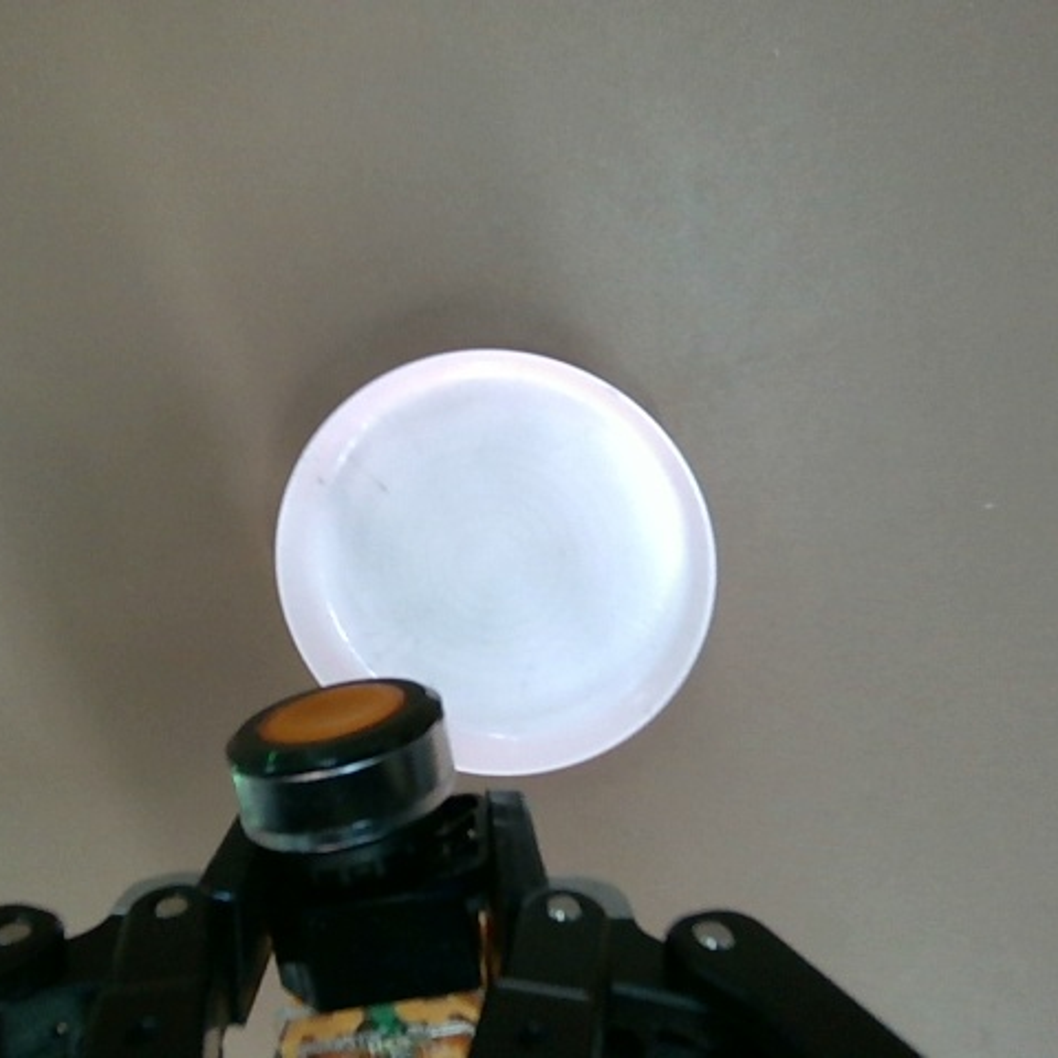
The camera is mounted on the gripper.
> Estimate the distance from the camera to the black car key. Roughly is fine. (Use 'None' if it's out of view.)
None
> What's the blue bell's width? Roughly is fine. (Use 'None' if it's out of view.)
None
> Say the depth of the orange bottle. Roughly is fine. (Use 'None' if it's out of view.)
None
